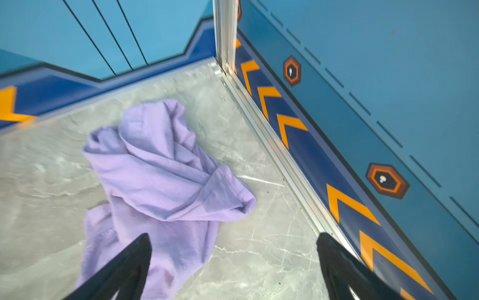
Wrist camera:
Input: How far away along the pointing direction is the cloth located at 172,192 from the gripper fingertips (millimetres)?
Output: 124 millimetres
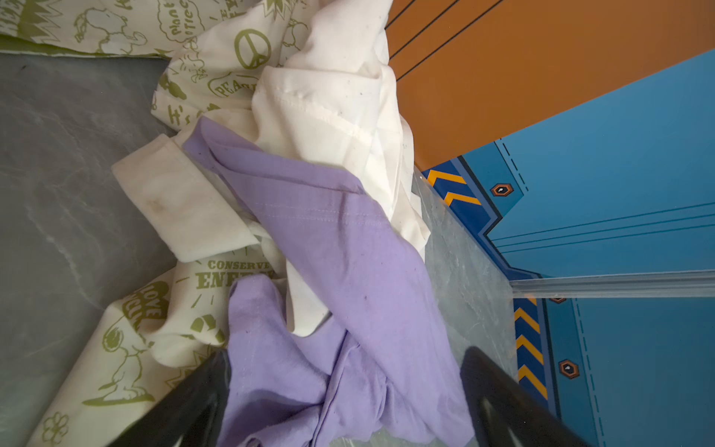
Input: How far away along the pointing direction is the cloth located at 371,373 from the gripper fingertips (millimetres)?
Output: 102 millimetres
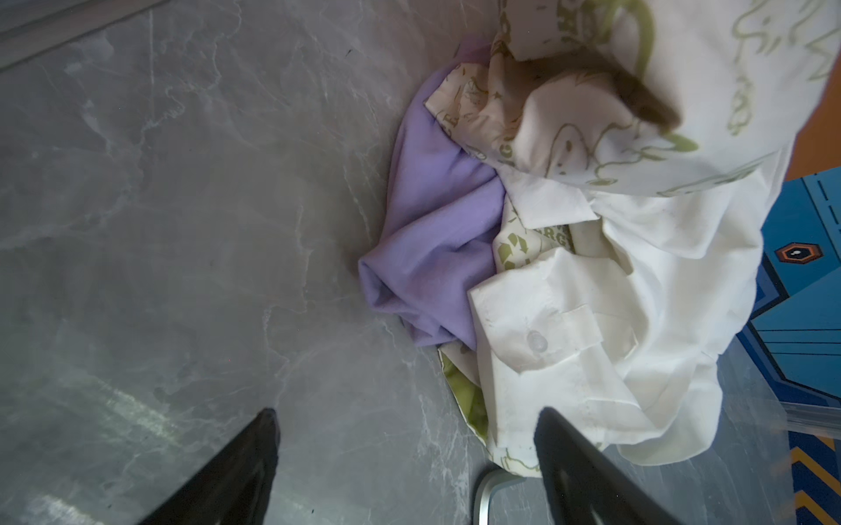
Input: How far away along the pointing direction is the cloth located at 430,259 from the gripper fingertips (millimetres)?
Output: 104 millimetres
